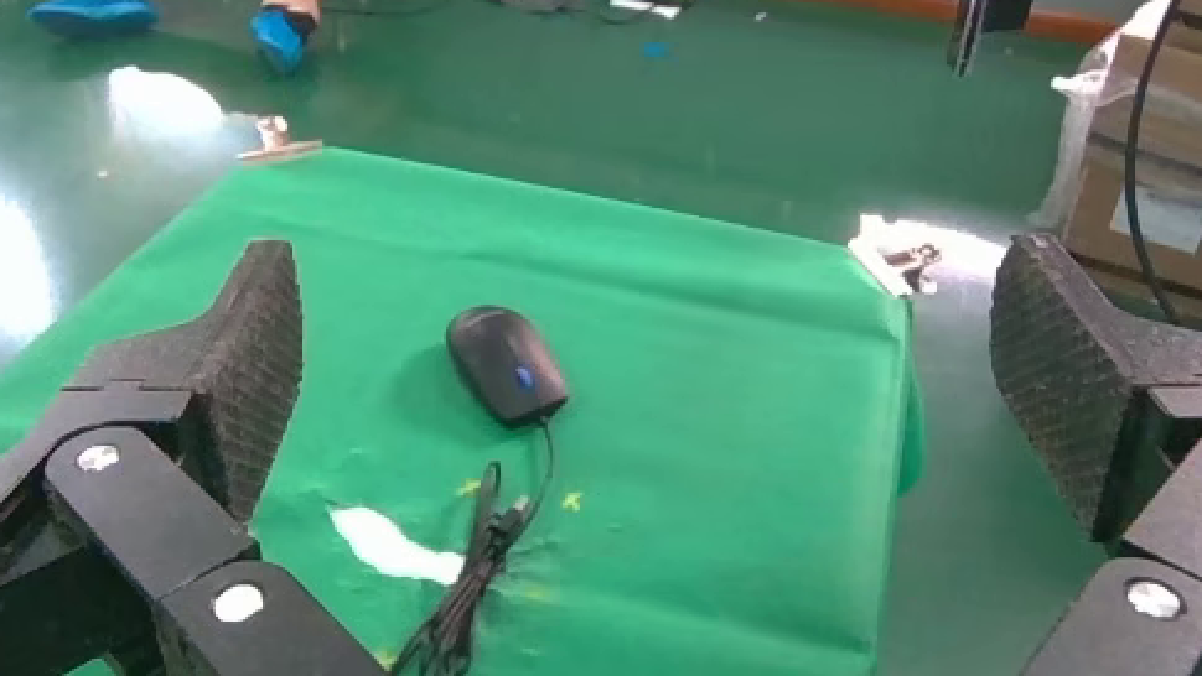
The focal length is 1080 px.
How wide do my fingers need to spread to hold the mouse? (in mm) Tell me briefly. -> The physical width of the mouse comes out to 57 mm.
